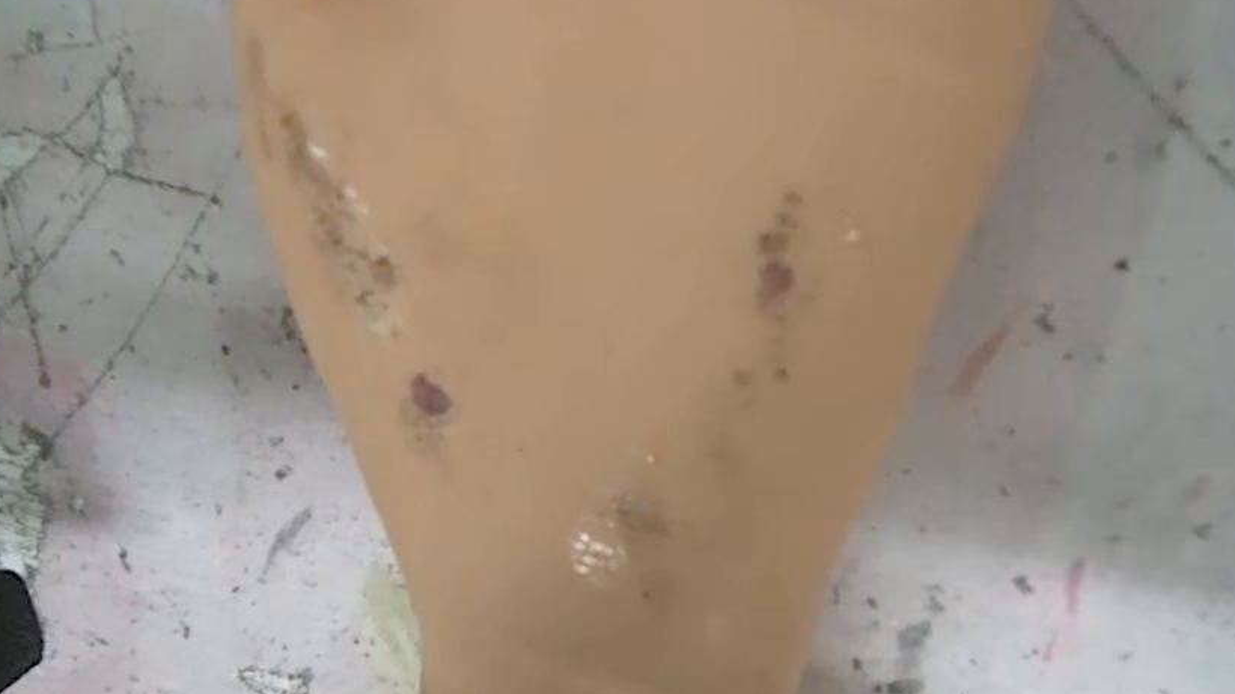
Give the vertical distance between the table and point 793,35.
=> 3.6 centimetres
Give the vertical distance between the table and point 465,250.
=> 4.3 centimetres
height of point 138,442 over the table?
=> 0.0 centimetres
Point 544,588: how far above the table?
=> 4.6 centimetres
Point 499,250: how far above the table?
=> 4.3 centimetres
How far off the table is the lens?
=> 13.6 centimetres
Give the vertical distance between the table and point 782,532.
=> 3.7 centimetres
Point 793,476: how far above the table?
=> 3.7 centimetres
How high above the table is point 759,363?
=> 4.0 centimetres
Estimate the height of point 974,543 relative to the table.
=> 0.0 centimetres
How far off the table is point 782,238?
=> 3.9 centimetres
